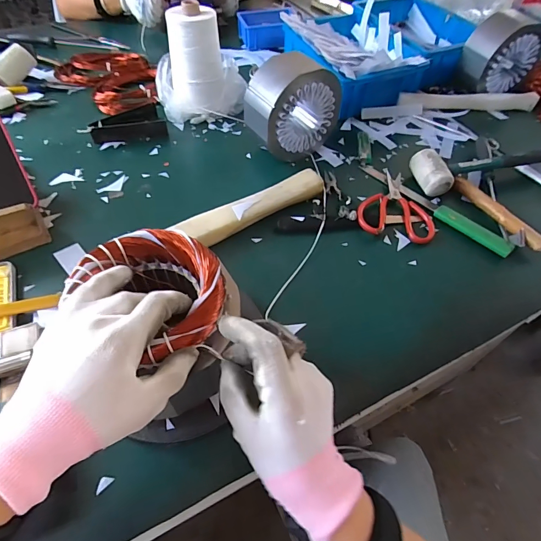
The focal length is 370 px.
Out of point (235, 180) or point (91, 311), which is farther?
point (235, 180)

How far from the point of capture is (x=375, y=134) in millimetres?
689

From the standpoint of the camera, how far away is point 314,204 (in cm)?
55.4

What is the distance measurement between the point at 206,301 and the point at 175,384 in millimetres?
68

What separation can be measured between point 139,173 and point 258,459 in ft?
1.614

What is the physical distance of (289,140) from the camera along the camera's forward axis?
59.3cm

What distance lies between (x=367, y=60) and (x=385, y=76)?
0.045 metres

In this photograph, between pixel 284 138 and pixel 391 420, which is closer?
pixel 284 138

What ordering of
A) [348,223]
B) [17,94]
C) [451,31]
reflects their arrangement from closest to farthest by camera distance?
[348,223] < [17,94] < [451,31]

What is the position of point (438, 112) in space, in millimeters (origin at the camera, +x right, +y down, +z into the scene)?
(339, -318, 733)

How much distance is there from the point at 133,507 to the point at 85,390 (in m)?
0.193

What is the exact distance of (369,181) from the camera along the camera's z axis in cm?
60.1

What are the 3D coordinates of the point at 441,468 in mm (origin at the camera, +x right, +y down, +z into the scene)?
(470, 543, 998)

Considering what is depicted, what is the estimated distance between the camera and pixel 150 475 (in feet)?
1.150

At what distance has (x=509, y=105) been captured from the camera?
2.446 feet

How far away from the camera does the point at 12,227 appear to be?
1.513ft

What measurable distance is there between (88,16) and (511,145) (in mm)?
1090

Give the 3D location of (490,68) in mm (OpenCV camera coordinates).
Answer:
(411, -376, 676)

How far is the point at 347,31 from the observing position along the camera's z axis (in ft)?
2.663

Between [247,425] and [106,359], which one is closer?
[106,359]

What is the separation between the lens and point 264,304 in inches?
17.96

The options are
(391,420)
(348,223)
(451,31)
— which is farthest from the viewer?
(391,420)

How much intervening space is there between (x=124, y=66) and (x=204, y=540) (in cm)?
110.7
